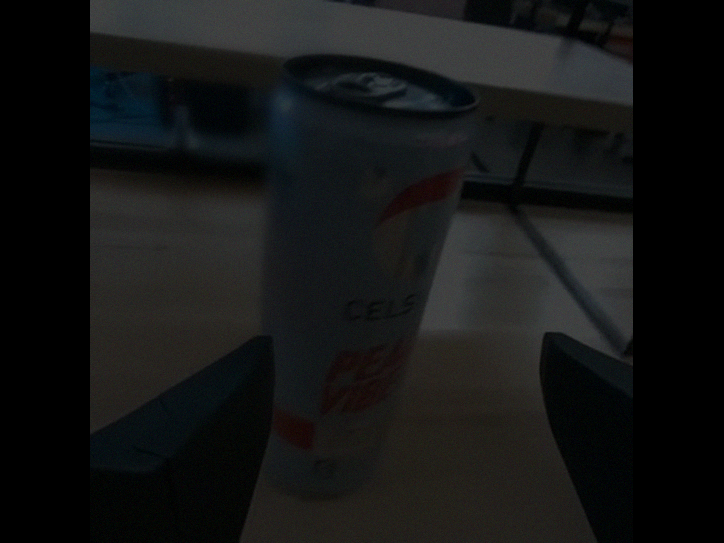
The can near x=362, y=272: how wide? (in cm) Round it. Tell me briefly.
Just about 5 cm.

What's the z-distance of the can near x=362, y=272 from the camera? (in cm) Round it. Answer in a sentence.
It's about 13 cm away.

